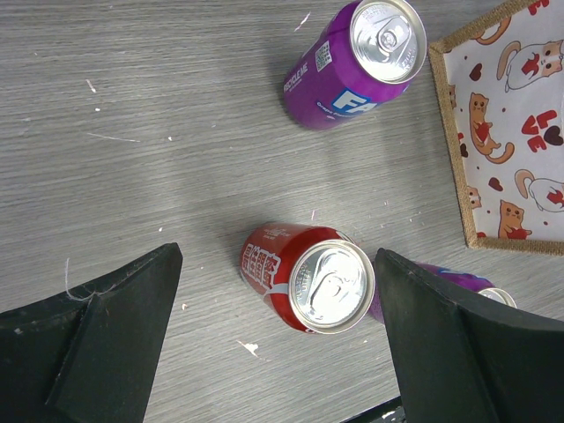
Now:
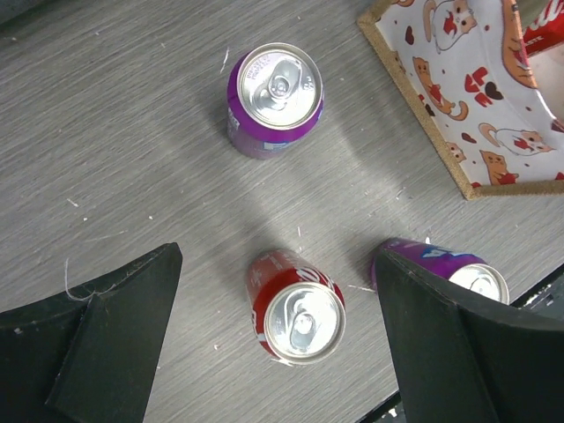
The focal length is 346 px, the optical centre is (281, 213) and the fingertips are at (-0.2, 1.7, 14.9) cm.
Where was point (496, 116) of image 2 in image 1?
[542, 163]
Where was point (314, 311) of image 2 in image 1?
[343, 277]
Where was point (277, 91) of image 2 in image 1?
[385, 42]
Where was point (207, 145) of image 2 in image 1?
[256, 92]
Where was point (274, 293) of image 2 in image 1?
[309, 244]
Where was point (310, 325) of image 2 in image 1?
[337, 290]
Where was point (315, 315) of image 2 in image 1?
[344, 281]
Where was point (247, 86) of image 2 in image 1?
[359, 24]
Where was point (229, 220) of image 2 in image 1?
[249, 175]
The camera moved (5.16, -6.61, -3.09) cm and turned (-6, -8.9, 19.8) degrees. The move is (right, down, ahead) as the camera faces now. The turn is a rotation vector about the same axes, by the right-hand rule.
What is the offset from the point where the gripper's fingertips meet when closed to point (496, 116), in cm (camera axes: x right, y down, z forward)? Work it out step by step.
In image 1: (542, 163)
Lens distortion: small
Without the rotation = (542, 163) rotated by (6, 8.9, -19.8) degrees = (603, 3)
Disparity in y = 3 − 116 = -113 px
Pixels from centre = 3 − 213 = -210 px
Depth = (focal length × move down − pixels from centre × move ahead) / disparity = (346 × (-6.61) − (-210) × (-3.09)) / (-113) = (-2287.06 − 648.9) / (-113) = -2935.96 / (-113) = 26.0 cm
Right of the camera ≈ 16.4 cm
Down from the camera ≈ -7.4 cm
Offset = (right, down, depth) − fingertips = (16.4, -7.4, 26.0) − (-0.2, 1.7, 14.9) = (16.6, -9.1, 11.1) cm
Between the fingers? no
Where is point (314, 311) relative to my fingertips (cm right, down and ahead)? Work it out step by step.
In image 1: (343, 277)
Lens distortion: small
Without the rotation = (343, 277) rotated by (6, 8.9, -19.8) degrees = (411, 208)
Disparity in y = 208 − 311 = -103 px
Pixels from centre = 208 − 213 = -5 px
Depth = (focal length × move down − pixels from centre × move ahead) / disparity = (346 × (-6.61) − (-5) × (-3.09)) / (-103) = (-2287.06 − 15.45) / (-103) = -2302.51 / (-103) = 22.4 cm
Right of the camera = (x − centre x) × depth / focal length = (314 − 281) × 22.4 / 346 = 2.1 cm
Down from the camera = (y − centre y) × depth / focal length = (311 − 213) × 22.4 / 346 = 6.3 cm
Offset = (right, down, depth) − fingertips = (2.1, 6.3, 22.4) − (-0.2, 1.7, 14.9) = (2.3, 4.6, 7.5) cm
Between the fingers? no
